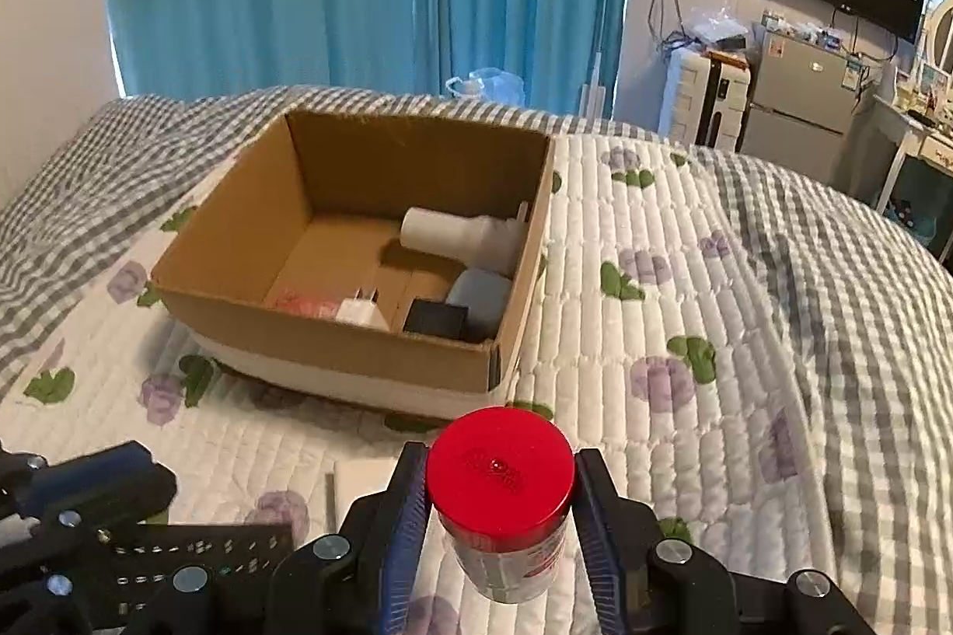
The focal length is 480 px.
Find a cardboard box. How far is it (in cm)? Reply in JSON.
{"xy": [306, 217], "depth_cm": 39.8}
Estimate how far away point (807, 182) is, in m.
0.501
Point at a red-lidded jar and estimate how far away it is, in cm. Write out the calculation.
Position in the image: (500, 465)
Edge pixels: (428, 491), (566, 514)
Span in pixels = sqrt((566 - 428)^2 + (514 - 491)^2) = 140 px
Physical span ≈ 3.1 cm
Distance from the camera = focal length * physical span / span in pixels = 480 * 3.1 / 140 = 10.6 cm
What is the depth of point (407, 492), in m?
0.095
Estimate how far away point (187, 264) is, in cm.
26.1
